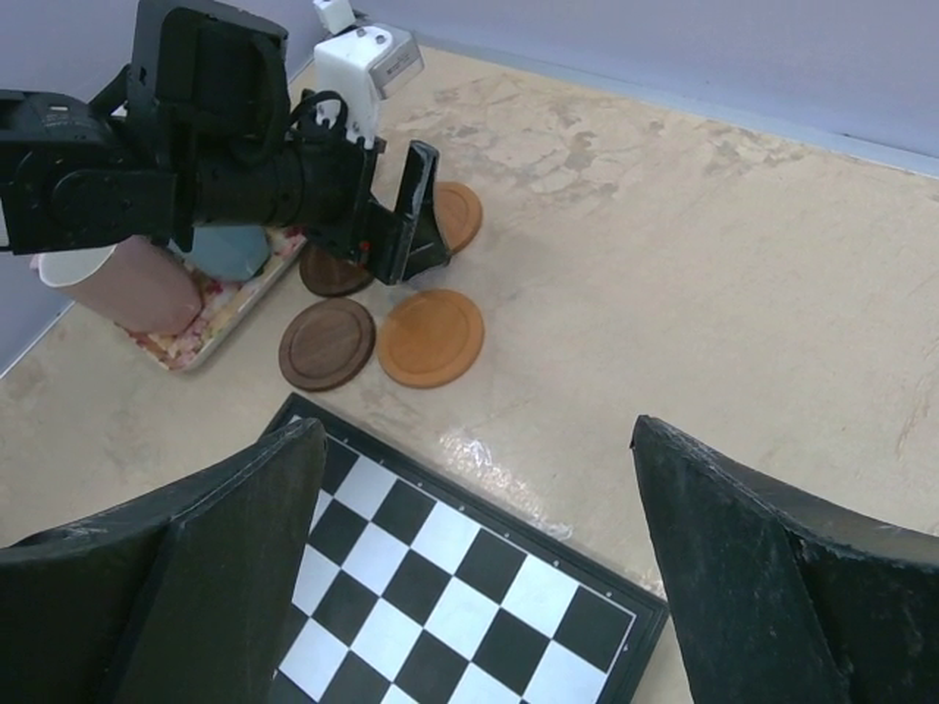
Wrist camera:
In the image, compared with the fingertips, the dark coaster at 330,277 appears higher.
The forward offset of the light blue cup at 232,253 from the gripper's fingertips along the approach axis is 0.325 m.
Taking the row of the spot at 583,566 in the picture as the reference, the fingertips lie above it.
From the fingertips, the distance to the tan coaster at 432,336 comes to 0.326 m.
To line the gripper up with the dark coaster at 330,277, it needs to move 0.137 m left.
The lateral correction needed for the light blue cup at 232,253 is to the left.
